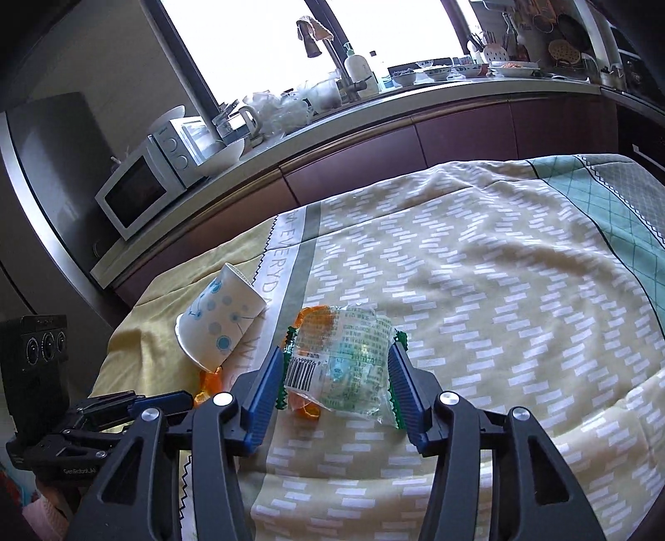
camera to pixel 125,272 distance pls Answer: Pixel 125,272 has a depth from the camera of 24.8 in.
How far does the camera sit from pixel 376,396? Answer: The distance between the lens and pixel 376,396 is 4.6 in.
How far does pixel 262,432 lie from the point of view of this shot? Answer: In this image, the depth of pixel 262,432 is roughly 3.0 in.
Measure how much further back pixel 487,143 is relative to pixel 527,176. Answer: Measured from the camera, pixel 487,143 sits behind pixel 527,176 by 12.9 in.
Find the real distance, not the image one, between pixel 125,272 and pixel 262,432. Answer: The real-world distance between pixel 125,272 and pixel 262,432 is approximately 34.0 in.
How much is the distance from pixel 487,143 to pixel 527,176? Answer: As the crow flies, pixel 487,143 to pixel 527,176 is 18.7 in.
